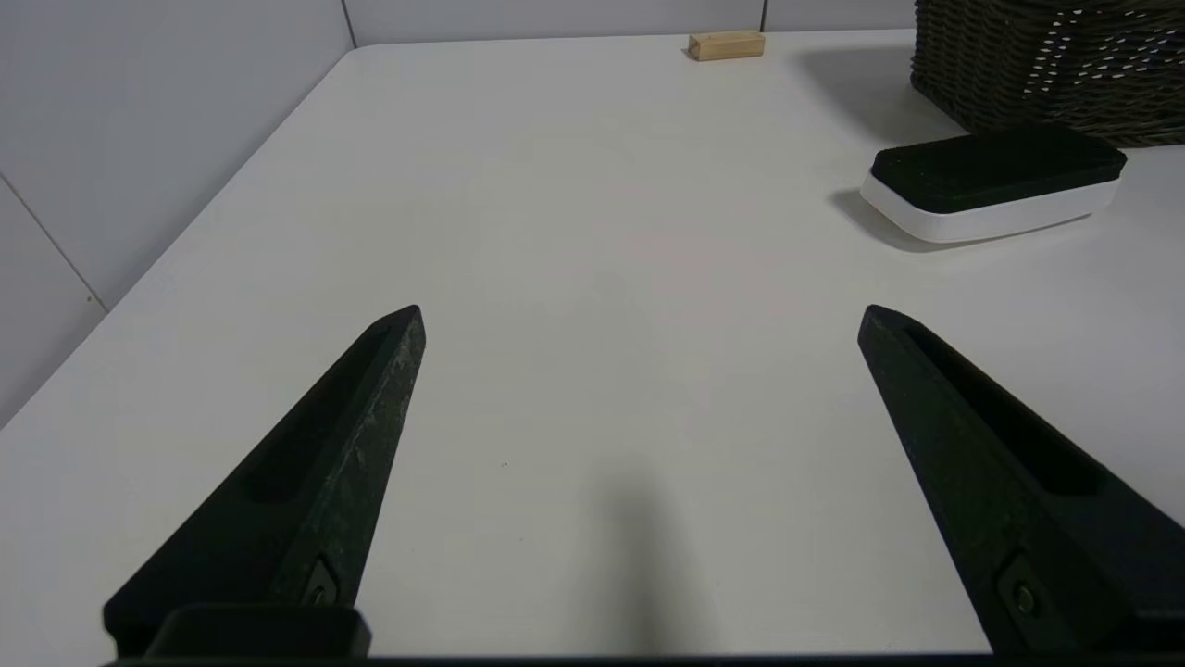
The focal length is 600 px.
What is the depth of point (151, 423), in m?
0.26
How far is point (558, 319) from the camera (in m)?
0.29
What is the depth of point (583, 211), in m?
0.35
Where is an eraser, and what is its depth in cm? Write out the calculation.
Location: (995, 181)
Endpoints: (869, 203), (1125, 165)
Span in the image = sqrt((1125 - 869)^2 + (203 - 165)^2) = 259 px
Physical span ≈ 13.0 cm
Depth = focal length * physical span / span in the image = 600 * 13.0 / 259 = 30.1 cm
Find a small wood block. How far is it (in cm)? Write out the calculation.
Location: (726, 44)
Endpoints: (686, 48), (765, 42)
Span in the image = sqrt((765 - 686)^2 + (48 - 42)^2) = 79 px
Physical span ≈ 6.8 cm
Depth = focal length * physical span / span in the image = 600 * 6.8 / 79 = 51.6 cm
